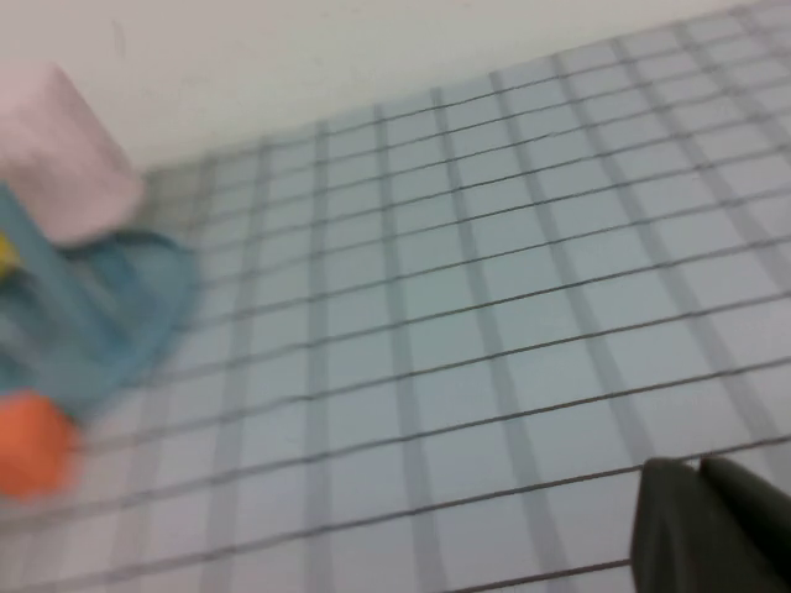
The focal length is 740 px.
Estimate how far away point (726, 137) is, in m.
0.447
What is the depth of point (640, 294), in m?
0.368
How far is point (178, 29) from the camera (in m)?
0.536
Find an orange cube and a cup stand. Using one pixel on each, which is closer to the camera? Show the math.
Orange cube: at (32, 442), depth ≈ 36.5 cm
Cup stand: at (92, 308), depth ≈ 42.0 cm
Comparison: 36.5 < 42.0
Closer: orange cube
